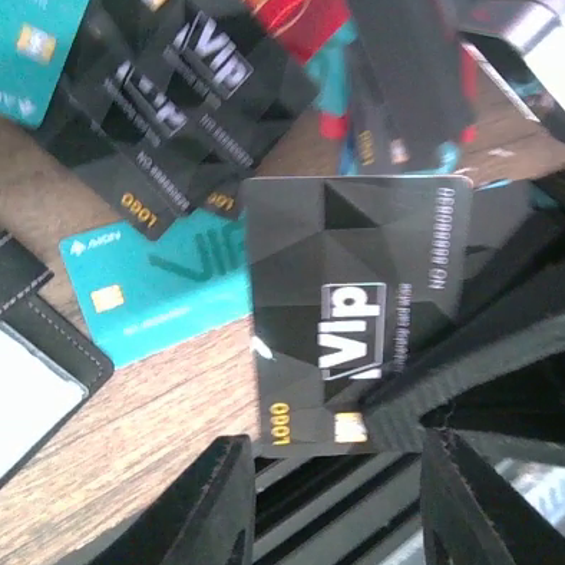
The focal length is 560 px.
How far away is the black VIP card at [356, 257] from the hand's fingertips? Measure in meters.
roughly 0.061 m
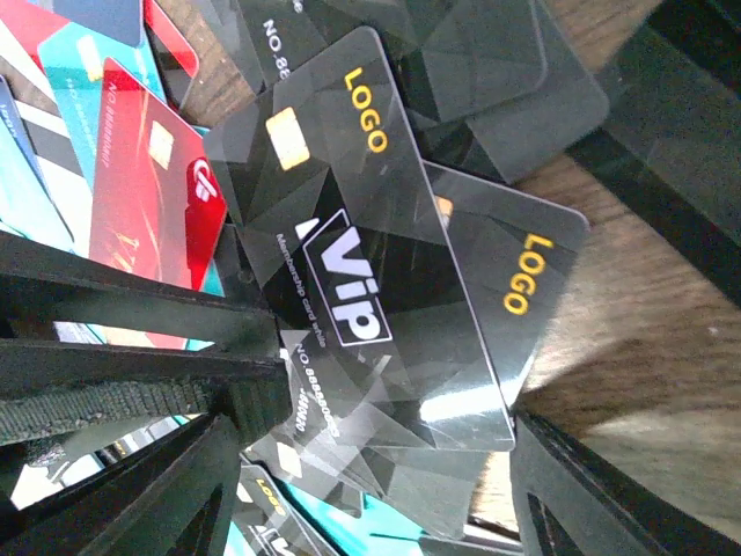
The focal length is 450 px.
How far away is the red VIP card at [158, 202] from the hand's fingertips? Measure in meters.
roughly 0.092 m
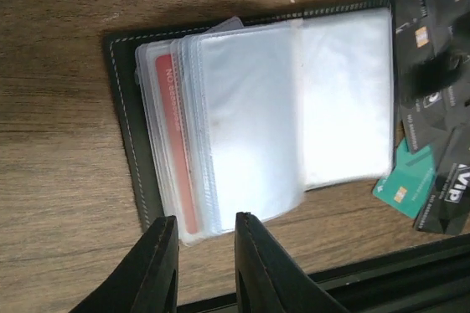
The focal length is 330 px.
How far away is the black cover at [121, 44] from the hand's fingertips? Measure in meters.
roughly 0.089 m
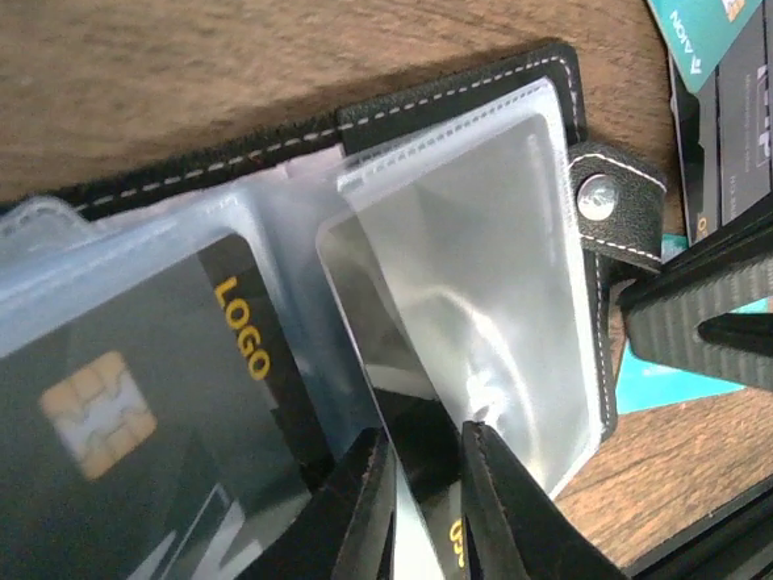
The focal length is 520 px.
How far away is the black VIP credit card at [150, 460] from the hand's fingertips? Measure in meters.
roughly 0.049 m
